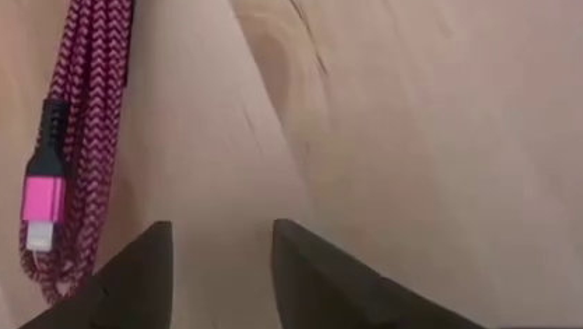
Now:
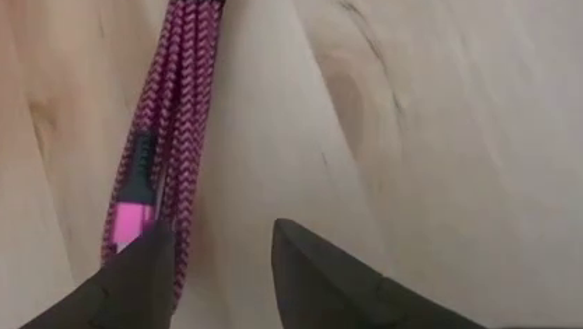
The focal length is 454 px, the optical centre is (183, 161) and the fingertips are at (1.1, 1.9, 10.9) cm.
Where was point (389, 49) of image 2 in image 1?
[311, 8]
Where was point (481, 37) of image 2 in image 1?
out of view
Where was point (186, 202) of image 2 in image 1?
[105, 176]
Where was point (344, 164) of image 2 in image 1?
[272, 130]
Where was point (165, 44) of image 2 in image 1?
[76, 7]
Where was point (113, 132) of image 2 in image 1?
[33, 112]
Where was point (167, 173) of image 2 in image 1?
[81, 144]
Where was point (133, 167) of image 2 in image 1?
[44, 138]
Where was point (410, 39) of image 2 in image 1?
out of view
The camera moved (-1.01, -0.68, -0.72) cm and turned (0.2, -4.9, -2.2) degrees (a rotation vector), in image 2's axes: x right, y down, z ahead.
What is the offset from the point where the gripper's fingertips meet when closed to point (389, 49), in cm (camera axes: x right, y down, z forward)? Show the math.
In image 1: (311, 8)
Lens distortion: small
Corrected for the turn = (311, 8) rotated by (-0.2, 4.9, 2.2) degrees = (360, 11)
Parallax in y = 11 − 49 = -38 px
Pixels from centre = 11 − 161 = -150 px
Depth = (focal length × move down − pixels from centre × move ahead) ÷ parallax = (454 × (-0.68) − (-150) × (-0.72)) ÷ (-38) = (-308.72 − 108) ÷ (-38) = -416.72 ÷ (-38) = 11.0 cm
Right of the camera = (x − centre x) × depth ÷ focal length = (389 − 183) × 11.0 ÷ 454 = 5.0 cm
Down from the camera = (y − centre y) × depth ÷ focal length = (49 − 161) × 11.0 ÷ 454 = -2.7 cm
From the fingertips = (right, down, depth) − fingertips = (5.0, -2.7, 11.0) − (1.1, 1.9, 10.9) = (3.9, -4.6, 0.1) cm
Between the fingers? no
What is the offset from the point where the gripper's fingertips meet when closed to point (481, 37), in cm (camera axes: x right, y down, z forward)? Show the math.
In image 1: out of view, so can't triangulate
Depth ≈ 10.4 cm
Right of the camera = (x − centre x) × depth ÷ focal length = (481 − 183) × 10.4 ÷ 454 = 6.8 cm
Down from the camera = (y − centre y) × depth ÷ focal length = (37 − 161) × 10.4 ÷ 454 = -2.8 cm
From the fingertips = (right, down, depth) − fingertips = (6.8, -2.8, 10.4) − (1.1, 1.9, 10.9) = (5.7, -4.7, -0.5) cm
Between the fingers? no
